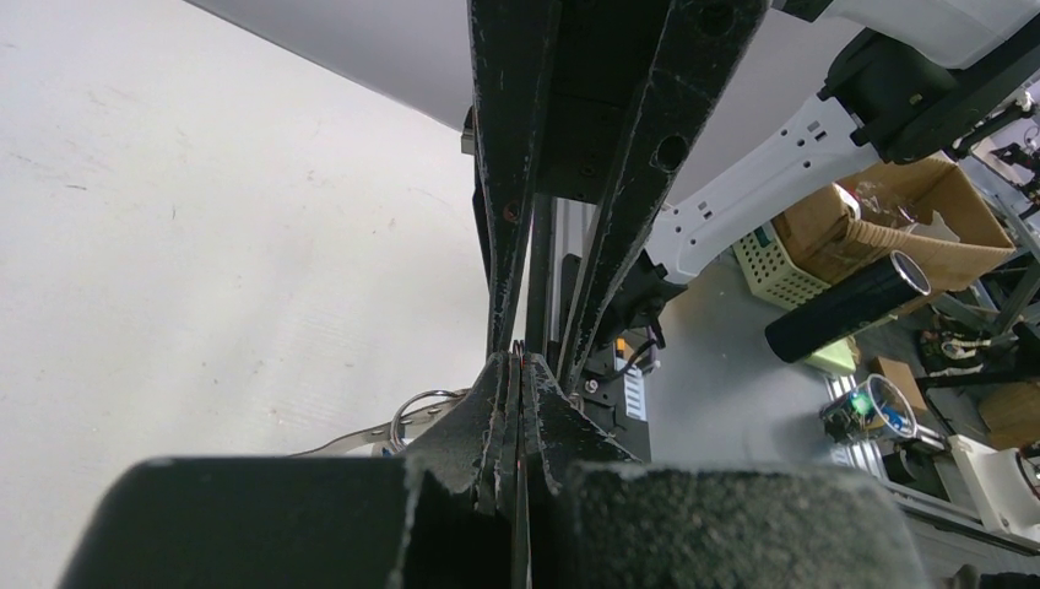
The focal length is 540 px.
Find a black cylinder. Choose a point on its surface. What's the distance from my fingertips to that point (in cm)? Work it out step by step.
Where the fingertips would meet: at (521, 364), depth ≈ 14.9 cm
Black cylinder: at (886, 285), depth ≈ 68.1 cm
Forward = object depth − fingertip depth = 68.1 − 14.9 = 53.2 cm
Right of the fingertips ≈ 46.5 cm
Down from the fingertips ≈ -3.5 cm
Total distance = √(forward² + right² + down²) = √(53.2² + 46.5² + (-3.5)²) = 70.7 cm
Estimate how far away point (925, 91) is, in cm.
36.6
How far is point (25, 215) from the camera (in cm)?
39.4
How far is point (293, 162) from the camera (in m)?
0.543
